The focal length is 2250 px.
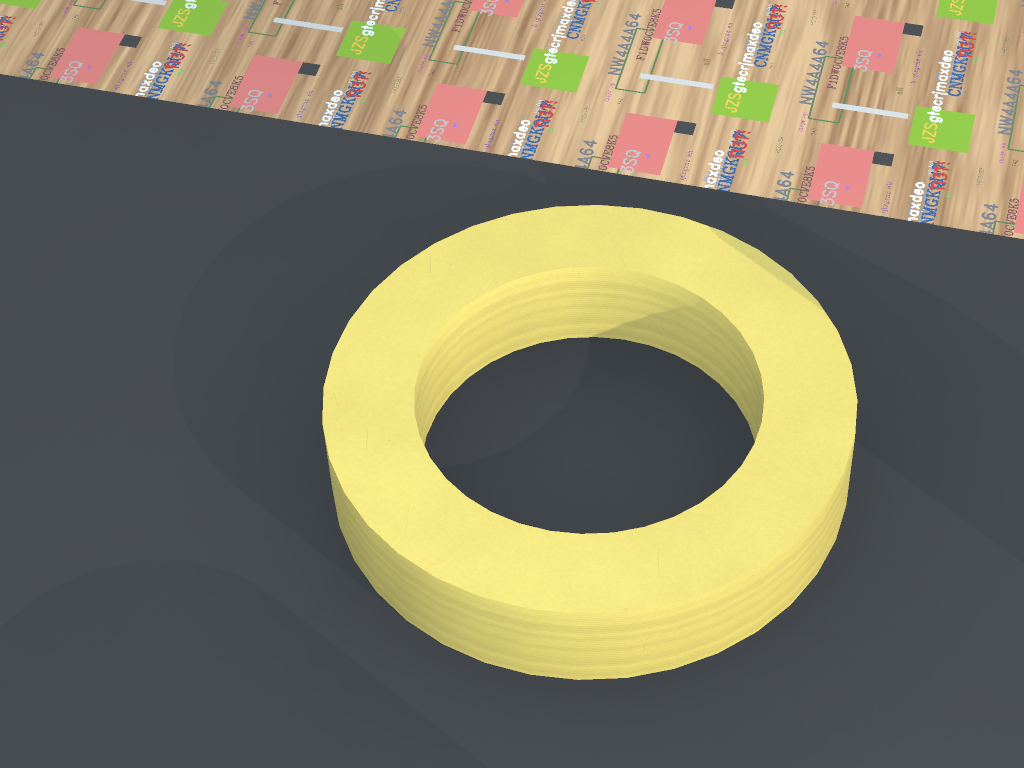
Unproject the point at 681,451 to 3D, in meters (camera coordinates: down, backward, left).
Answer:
(0.015, -0.508, -0.038)

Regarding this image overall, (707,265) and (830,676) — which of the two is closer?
(830,676)

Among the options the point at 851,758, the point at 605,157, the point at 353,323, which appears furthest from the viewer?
the point at 605,157

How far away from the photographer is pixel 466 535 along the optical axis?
465 millimetres

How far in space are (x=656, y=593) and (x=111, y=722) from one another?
116 mm

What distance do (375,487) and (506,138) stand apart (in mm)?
1262

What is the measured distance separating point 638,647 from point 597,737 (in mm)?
20

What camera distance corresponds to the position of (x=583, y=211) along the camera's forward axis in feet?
1.722

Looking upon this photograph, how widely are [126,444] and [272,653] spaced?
0.069m

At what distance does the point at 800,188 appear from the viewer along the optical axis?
1.672m

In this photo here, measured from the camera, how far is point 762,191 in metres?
1.671

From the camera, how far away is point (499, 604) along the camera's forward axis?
0.454 meters

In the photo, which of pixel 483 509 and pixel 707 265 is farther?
pixel 707 265

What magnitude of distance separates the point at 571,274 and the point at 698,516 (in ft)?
0.250

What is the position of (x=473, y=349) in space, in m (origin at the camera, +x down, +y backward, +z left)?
(-0.008, -0.519, 0.009)

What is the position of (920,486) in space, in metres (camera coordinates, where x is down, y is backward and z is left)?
(0.023, -0.499, -0.091)

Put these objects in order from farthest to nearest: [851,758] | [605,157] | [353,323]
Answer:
[605,157] > [353,323] > [851,758]

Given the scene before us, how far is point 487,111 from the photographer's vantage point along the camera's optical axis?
1.739m

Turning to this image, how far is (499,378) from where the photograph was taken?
52.4 centimetres

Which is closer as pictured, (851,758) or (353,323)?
(851,758)

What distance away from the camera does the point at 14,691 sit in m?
0.472

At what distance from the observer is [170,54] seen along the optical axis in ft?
5.889

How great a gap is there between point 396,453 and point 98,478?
7.5 cm
